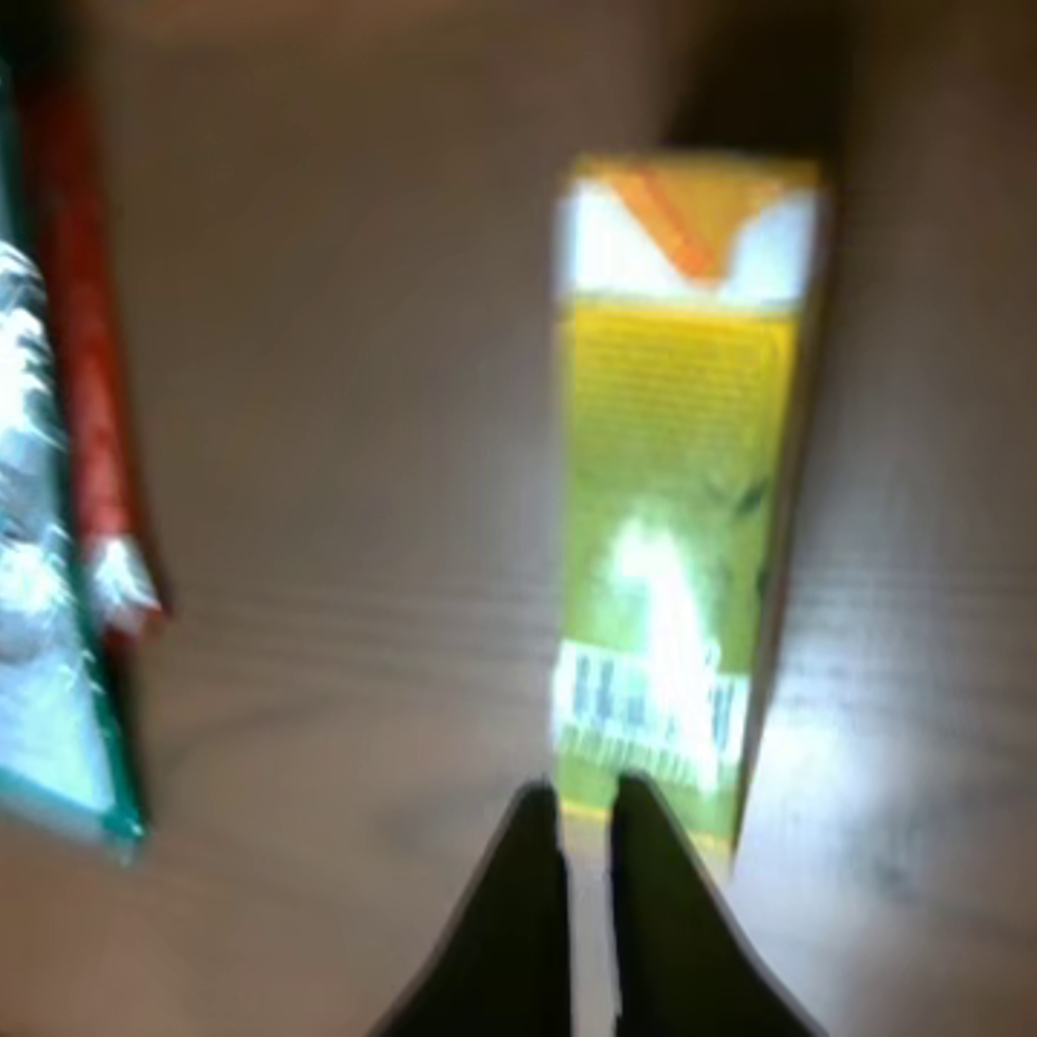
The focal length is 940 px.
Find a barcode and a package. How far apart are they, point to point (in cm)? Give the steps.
Barcode: at (669, 710), depth ≈ 17.3 cm
Package: at (687, 240), depth ≈ 14.1 cm
Difference across the image ≈ 7.8 cm
Depth difference = 17.3 − 14.1 = 3.2 cm
Total distance = √(difference across the image² + depth difference²) = √(7.8² + 3.2²) = 8.4 cm
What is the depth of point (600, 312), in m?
0.150
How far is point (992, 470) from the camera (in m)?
0.191
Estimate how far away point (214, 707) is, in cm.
29.0
